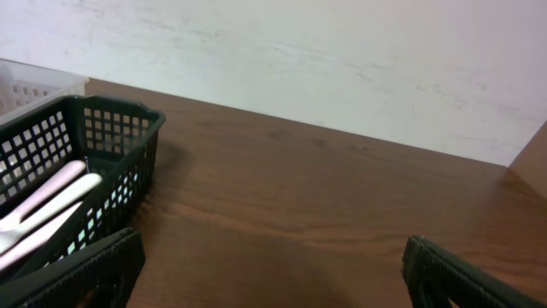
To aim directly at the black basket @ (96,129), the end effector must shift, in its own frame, down.
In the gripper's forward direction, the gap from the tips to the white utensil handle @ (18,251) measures 0.110m.
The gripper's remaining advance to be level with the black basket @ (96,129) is 0.263m.
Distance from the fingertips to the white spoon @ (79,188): 0.307m.
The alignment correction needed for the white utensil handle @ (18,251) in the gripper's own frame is 0.222m to the left and 0.107m down.
